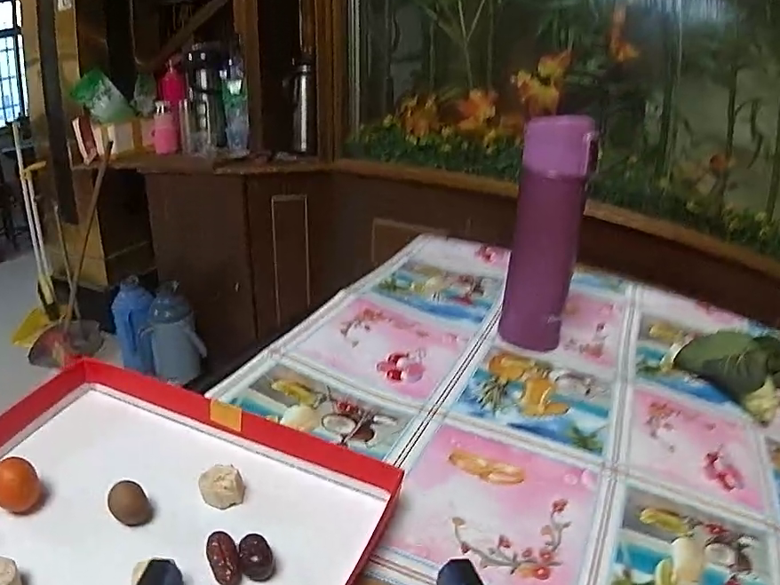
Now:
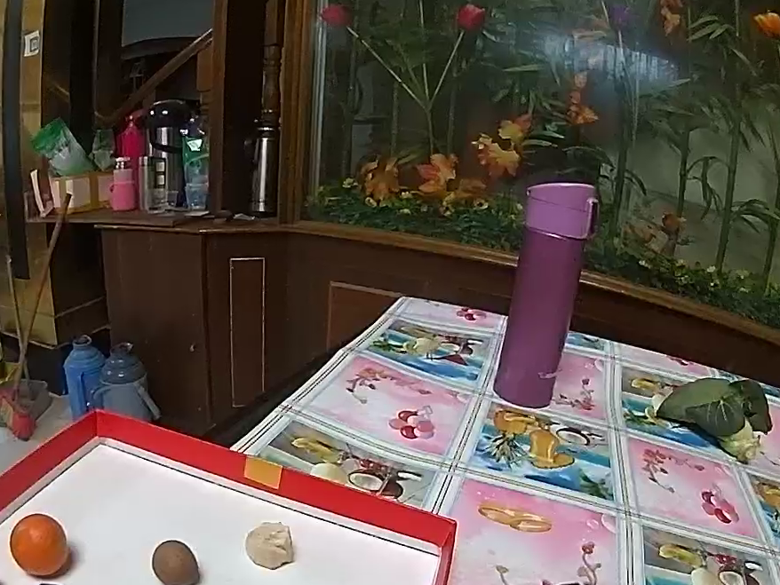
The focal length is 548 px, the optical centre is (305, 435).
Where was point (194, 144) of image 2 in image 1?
[233, 86]
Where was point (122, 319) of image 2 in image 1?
[169, 259]
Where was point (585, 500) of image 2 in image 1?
[568, 453]
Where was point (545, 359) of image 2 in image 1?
[548, 303]
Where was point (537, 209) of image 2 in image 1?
[535, 148]
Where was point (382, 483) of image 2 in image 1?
[355, 426]
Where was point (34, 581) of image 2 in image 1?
[10, 516]
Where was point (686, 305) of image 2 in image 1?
[733, 253]
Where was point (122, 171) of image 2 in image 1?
[162, 116]
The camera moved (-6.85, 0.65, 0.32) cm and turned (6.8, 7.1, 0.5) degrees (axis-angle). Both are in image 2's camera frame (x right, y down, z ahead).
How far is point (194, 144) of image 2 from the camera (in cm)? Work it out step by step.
Same point in image 1: (233, 86)
Lens distortion: too large to triangulate
Estimated depth ≈ 156.5 cm
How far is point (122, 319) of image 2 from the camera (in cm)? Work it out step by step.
Same point in image 1: (169, 259)
Lens distortion: too large to triangulate
Estimated depth ≈ 170.8 cm
